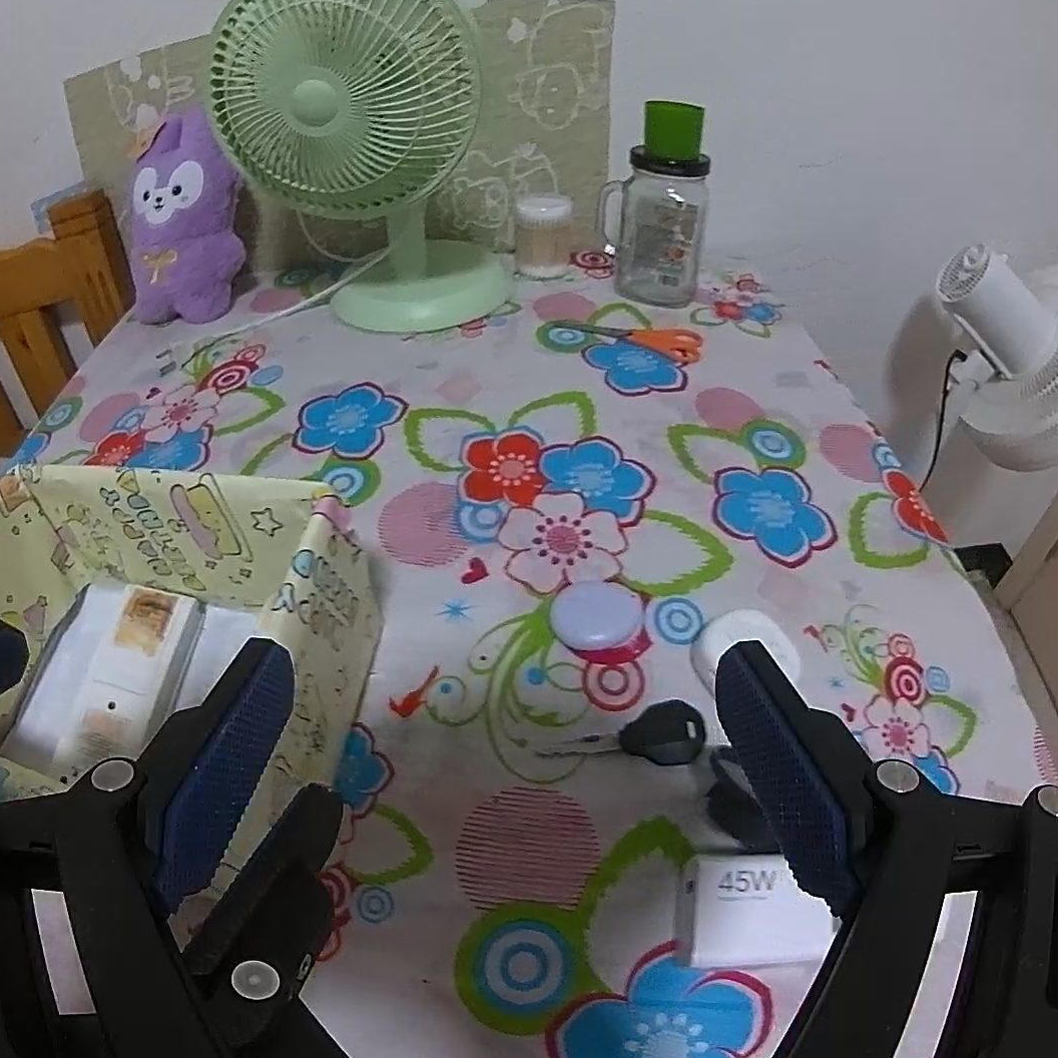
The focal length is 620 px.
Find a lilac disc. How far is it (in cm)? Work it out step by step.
Location: (594, 614)
Edge pixels: (550, 620), (643, 612)
Apparent size = √((643 - 550)² + (620 - 612)²) = 93 px
Actual size ≈ 4.5 cm
Distance = focal length · actual size / apparent size = 620 · 4.5 / 93 = 30.0 cm
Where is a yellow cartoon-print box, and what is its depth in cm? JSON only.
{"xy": [158, 519], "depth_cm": 25.5}
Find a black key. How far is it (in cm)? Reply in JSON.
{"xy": [659, 734], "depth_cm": 24.9}
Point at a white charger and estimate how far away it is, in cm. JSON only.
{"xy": [749, 900], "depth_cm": 17.4}
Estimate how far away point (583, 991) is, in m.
0.172
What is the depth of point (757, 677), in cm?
9.7
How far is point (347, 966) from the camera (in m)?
0.179
